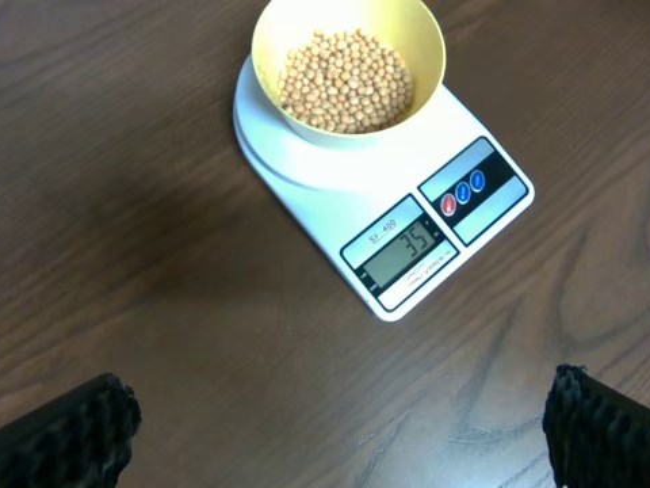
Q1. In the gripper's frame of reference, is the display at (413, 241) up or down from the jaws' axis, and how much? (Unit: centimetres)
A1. down by 6.1 cm

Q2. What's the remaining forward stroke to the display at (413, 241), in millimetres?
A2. 206 mm

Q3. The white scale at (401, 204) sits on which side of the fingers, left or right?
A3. right

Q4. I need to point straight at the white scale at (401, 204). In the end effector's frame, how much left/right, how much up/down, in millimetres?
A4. right by 41 mm and down by 39 mm

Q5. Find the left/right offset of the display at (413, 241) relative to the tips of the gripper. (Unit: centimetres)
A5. right by 4.9 cm

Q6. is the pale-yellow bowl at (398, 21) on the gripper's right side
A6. yes

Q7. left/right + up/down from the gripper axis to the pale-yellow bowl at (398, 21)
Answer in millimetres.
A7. right by 37 mm and up by 77 mm

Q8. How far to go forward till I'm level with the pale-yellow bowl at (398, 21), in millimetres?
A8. 263 mm

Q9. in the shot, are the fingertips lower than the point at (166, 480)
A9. no

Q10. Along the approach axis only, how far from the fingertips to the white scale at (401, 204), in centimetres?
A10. 22.0 cm

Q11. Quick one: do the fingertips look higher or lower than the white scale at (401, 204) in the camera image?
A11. lower

